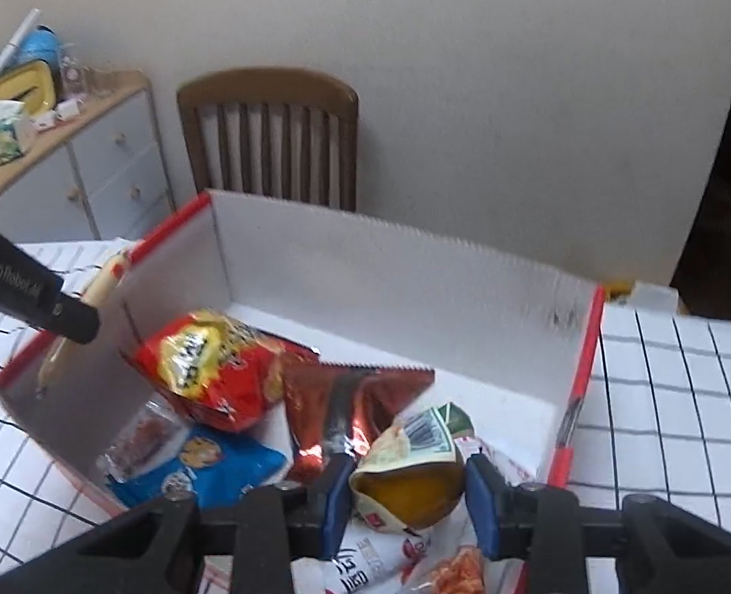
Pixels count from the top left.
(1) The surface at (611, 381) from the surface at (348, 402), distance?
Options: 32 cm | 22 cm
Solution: 22 cm
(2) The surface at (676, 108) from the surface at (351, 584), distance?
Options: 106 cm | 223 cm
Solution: 106 cm
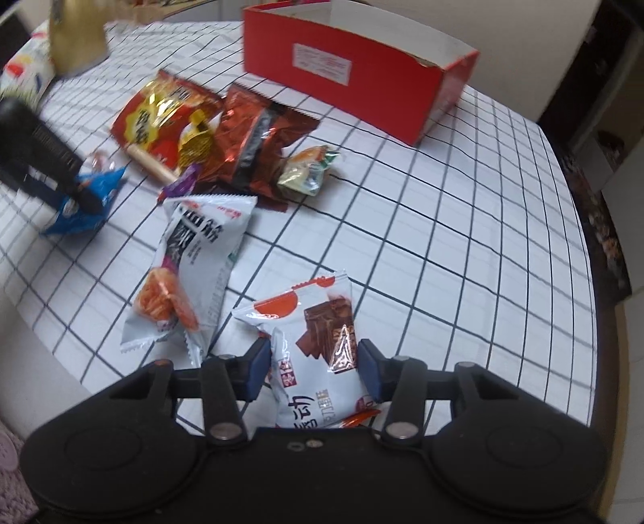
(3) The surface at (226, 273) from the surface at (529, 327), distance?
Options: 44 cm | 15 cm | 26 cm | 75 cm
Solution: 26 cm
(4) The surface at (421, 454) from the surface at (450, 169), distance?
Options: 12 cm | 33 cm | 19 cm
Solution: 33 cm
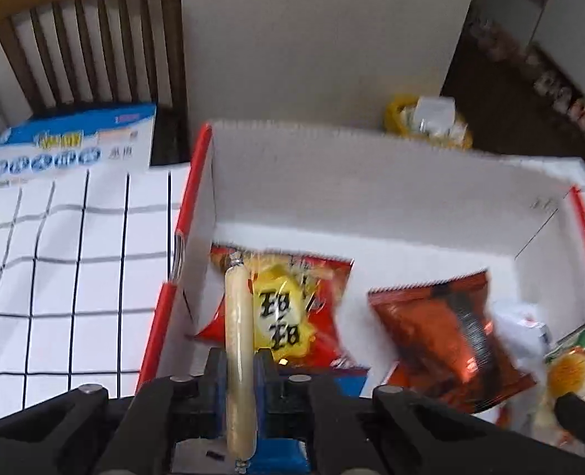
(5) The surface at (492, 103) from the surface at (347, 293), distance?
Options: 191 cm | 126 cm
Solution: 191 cm
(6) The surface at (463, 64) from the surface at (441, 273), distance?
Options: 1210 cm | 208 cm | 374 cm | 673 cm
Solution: 208 cm
